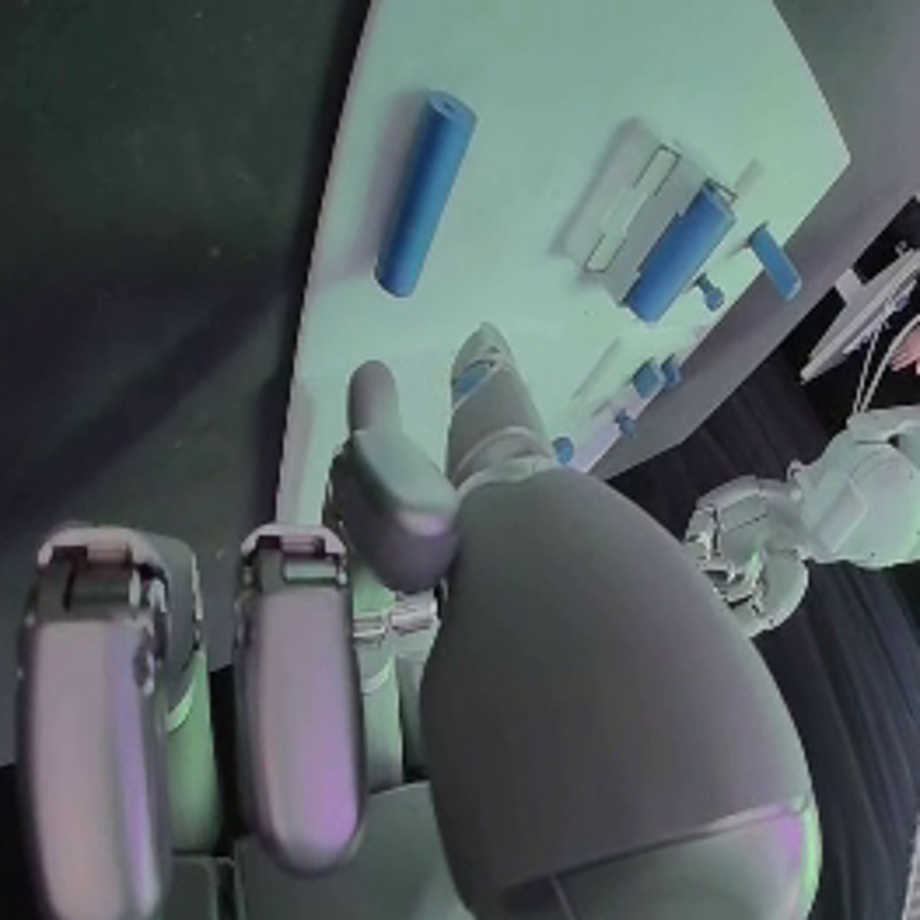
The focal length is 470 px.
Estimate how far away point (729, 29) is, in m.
0.13
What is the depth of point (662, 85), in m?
0.14
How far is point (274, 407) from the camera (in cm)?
17.8
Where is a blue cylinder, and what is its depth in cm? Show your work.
Pixel: (442, 134)
Edges: (390, 293), (454, 100)
Apparent size = √((454 - 390)² + (293 - 100)²) = 203 px
Actual size ≈ 5.0 cm
Distance = focal length × actual size / apparent size = 470 × 5.0 / 203 = 11.6 cm
